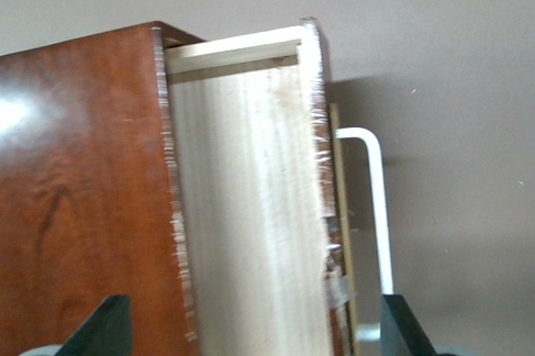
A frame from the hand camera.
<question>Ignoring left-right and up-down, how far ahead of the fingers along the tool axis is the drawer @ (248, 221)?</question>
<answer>183 millimeters more.</answer>
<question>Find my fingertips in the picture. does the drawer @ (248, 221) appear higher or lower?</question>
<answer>In the picture, the drawer @ (248, 221) appears higher than the fingertips.</answer>
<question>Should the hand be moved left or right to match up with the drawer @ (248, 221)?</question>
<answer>Left, as far as I can tell.</answer>
